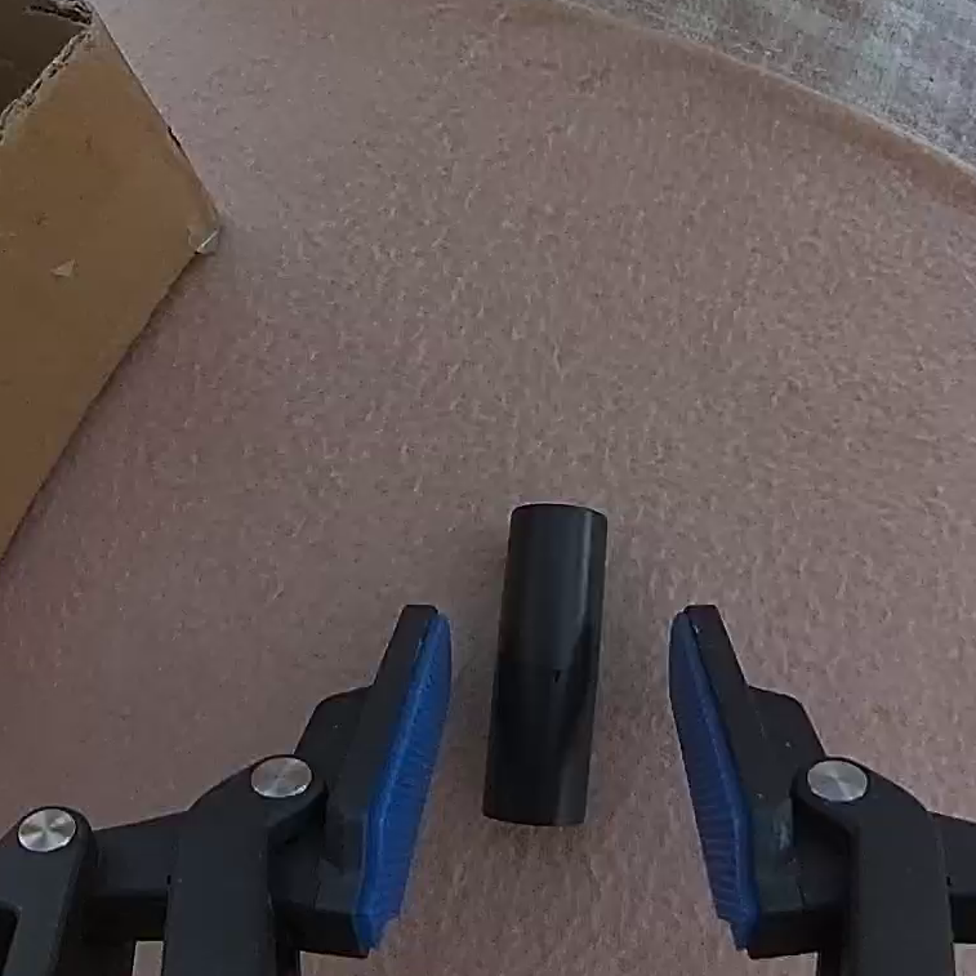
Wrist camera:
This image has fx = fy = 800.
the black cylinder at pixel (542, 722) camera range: 12 cm.
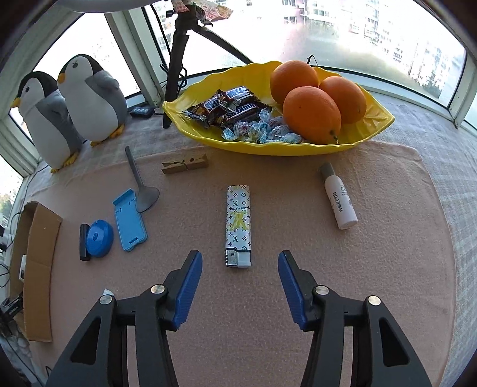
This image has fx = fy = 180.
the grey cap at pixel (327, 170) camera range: 18 cm.
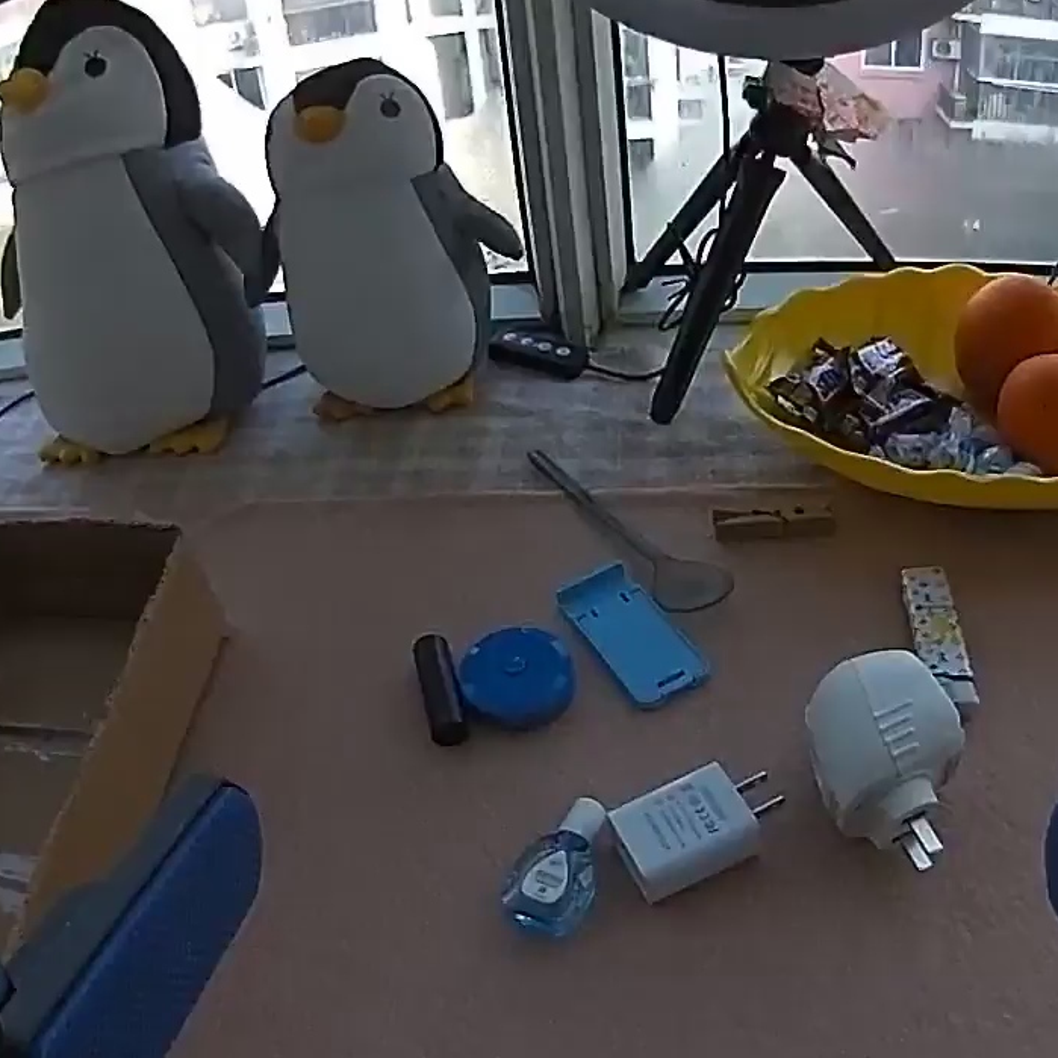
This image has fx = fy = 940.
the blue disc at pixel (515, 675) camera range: 40 cm.
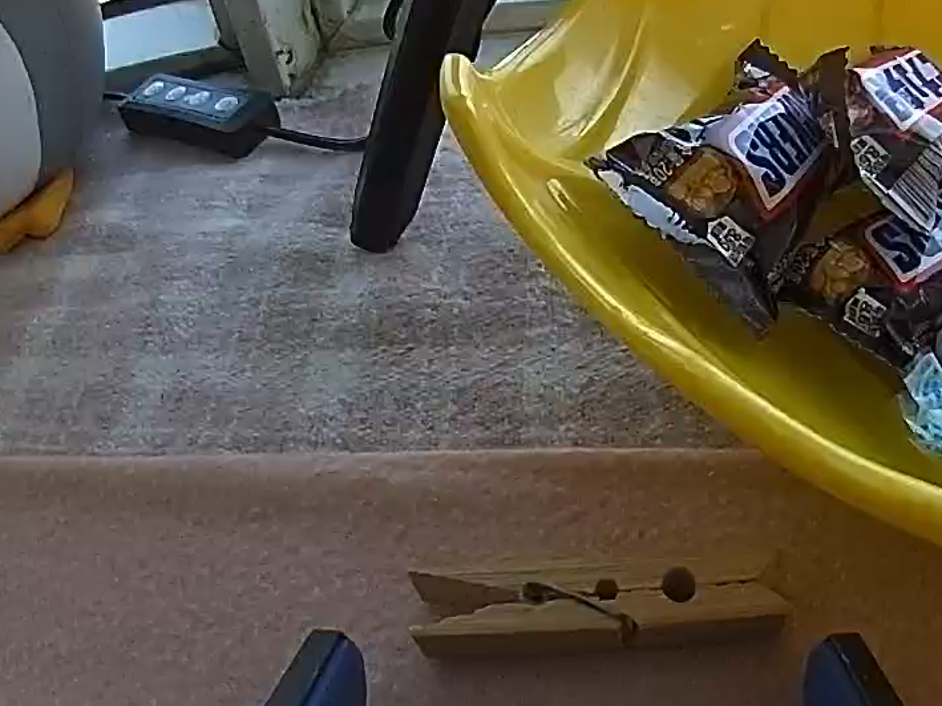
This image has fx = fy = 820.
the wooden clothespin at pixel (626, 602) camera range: 12 cm.
